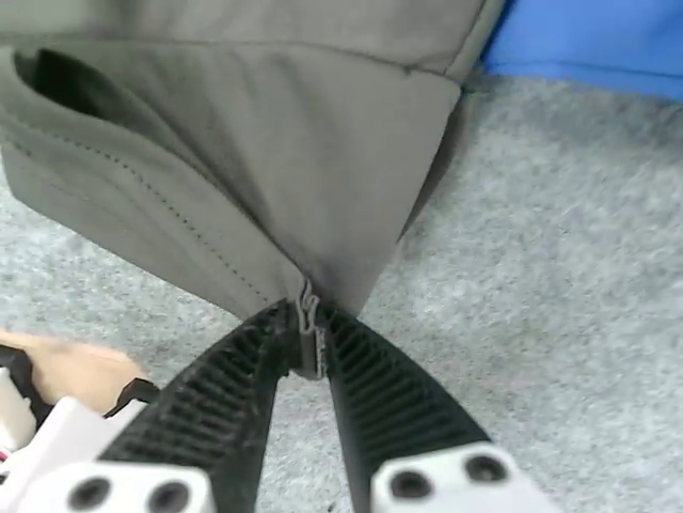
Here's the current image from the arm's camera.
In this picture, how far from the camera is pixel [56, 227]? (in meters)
0.157 m
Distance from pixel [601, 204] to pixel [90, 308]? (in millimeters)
177 mm
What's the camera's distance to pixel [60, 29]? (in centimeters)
13.4 cm
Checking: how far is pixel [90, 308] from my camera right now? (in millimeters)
171 mm
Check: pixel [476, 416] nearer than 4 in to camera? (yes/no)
no
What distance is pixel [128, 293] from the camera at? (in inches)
6.6 in
